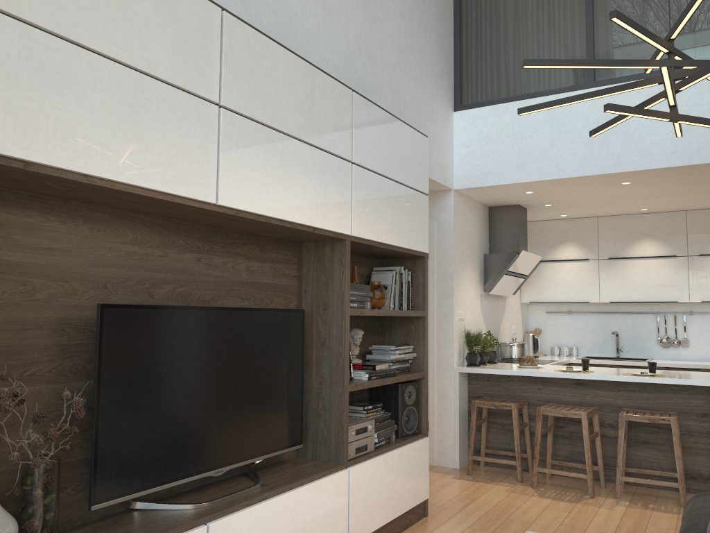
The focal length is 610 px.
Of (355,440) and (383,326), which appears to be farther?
(383,326)

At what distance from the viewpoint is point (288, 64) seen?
278 centimetres

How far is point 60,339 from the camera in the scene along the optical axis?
214cm

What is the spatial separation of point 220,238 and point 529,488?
10.4ft

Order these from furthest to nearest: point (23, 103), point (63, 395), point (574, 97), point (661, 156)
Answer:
point (661, 156) → point (574, 97) → point (63, 395) → point (23, 103)

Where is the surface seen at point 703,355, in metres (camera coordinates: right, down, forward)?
(3.65, 0.93, 6.43)

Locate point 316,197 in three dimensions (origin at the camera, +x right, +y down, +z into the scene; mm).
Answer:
(-184, -330, 2943)

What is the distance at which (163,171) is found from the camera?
213cm

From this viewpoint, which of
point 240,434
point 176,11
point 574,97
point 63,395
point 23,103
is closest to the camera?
point 23,103

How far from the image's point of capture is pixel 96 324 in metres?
2.12

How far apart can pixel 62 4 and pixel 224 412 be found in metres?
1.65

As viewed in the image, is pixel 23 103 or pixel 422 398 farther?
pixel 422 398

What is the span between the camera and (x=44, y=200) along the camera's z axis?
6.90 ft

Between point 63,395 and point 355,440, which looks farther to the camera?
point 355,440

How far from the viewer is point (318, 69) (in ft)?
9.94

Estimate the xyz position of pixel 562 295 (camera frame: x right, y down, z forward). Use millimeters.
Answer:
(2329, 330, 6895)

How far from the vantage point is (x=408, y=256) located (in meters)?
4.05

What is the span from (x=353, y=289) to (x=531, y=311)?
15.0 ft

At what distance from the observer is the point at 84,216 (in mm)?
2236

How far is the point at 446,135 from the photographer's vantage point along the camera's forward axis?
5.33 meters

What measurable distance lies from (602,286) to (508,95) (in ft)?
8.50

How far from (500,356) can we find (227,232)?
425cm

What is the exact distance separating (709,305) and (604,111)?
5241 millimetres
